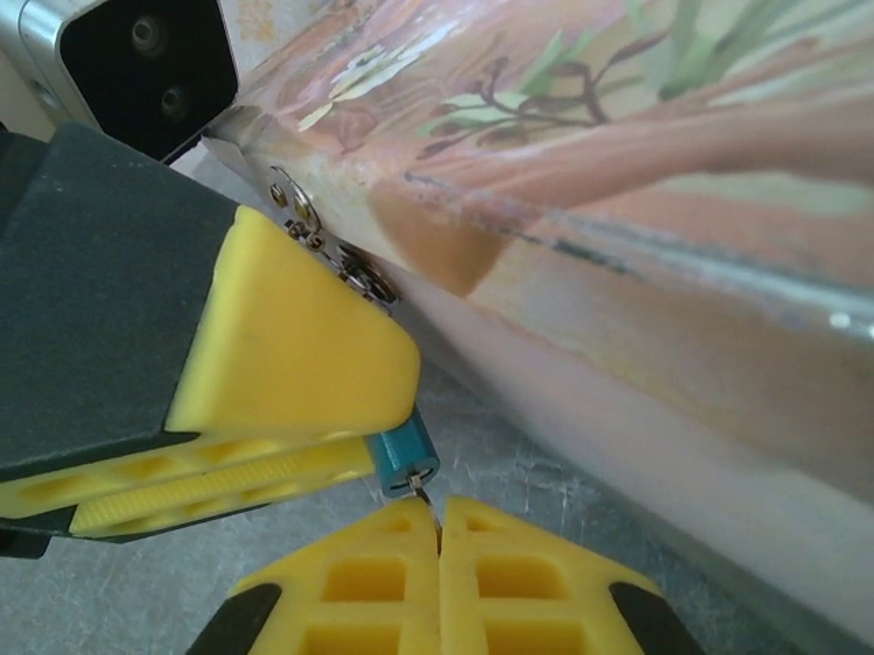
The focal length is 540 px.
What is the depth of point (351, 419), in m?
0.083
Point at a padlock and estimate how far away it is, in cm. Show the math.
Position in the image: (404, 459)
Opposite edges: (375, 466), (432, 444)
Apparent size = sqrt((432 - 375)**2 + (466 - 444)**2) = 61 px
Physical size ~ 1.1 cm
Depth = focal length * physical size / apparent size = 540 * 1.1 / 61 = 9.7 cm
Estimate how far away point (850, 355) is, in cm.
3.7
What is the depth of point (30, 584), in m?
0.307
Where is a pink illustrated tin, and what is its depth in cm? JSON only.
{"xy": [615, 193], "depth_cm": 5.1}
